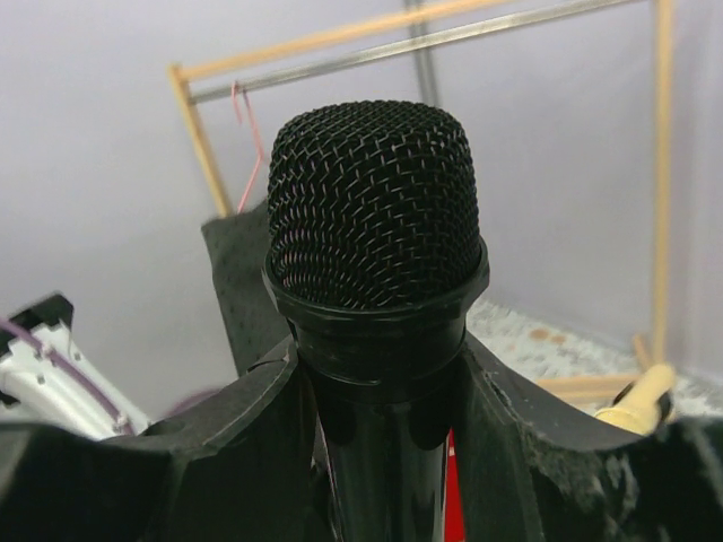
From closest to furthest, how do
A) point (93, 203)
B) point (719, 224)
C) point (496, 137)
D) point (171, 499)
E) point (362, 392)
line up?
point (171, 499), point (362, 392), point (719, 224), point (93, 203), point (496, 137)

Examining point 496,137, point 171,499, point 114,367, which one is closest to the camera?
point 171,499

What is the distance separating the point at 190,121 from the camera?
0.683m

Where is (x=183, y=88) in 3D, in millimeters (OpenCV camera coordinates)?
(-237, -244, 666)

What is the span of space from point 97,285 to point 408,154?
0.807 meters

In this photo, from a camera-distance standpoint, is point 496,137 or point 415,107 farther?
point 496,137

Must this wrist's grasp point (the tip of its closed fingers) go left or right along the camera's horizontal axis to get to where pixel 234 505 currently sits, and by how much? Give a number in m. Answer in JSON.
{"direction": "left", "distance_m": 0.025}

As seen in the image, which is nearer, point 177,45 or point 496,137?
point 177,45

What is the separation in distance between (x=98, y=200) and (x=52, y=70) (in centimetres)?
18.2

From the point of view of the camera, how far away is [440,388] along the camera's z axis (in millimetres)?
111

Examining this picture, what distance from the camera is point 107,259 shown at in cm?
77.6

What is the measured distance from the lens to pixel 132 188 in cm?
76.9

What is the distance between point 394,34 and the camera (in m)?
0.738

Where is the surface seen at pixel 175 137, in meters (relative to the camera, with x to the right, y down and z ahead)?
(-0.291, -0.210, 0.783)

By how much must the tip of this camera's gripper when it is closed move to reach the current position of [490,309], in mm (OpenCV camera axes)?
(276, 65, 904)

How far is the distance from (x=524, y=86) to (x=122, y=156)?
0.651 meters

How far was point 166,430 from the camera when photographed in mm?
74

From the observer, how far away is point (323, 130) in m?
0.093

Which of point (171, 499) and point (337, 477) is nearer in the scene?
point (171, 499)

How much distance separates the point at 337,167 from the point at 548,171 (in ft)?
2.721

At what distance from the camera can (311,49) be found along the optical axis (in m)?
0.605

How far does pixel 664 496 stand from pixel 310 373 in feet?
0.276

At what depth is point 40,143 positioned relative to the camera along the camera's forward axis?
0.696 meters

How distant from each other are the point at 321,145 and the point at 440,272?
33mm

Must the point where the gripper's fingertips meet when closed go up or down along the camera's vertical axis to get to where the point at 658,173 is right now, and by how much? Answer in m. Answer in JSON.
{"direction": "up", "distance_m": 0.138}

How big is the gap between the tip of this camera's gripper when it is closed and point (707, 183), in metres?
0.668

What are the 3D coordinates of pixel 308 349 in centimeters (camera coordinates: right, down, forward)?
(-1.1, 1.7, 10.7)
